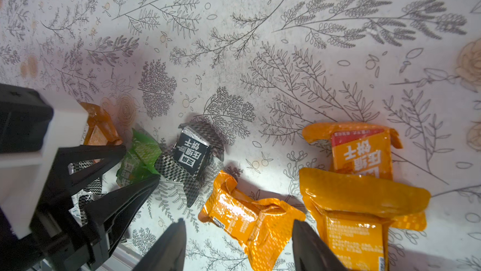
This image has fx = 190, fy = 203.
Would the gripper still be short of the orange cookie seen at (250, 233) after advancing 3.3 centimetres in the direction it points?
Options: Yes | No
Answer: Yes
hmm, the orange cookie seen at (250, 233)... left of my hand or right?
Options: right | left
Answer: right
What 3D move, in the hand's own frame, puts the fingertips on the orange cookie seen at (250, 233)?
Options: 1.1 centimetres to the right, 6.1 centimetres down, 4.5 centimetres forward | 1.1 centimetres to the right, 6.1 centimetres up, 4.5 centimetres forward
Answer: 1.1 centimetres to the right, 6.1 centimetres down, 4.5 centimetres forward
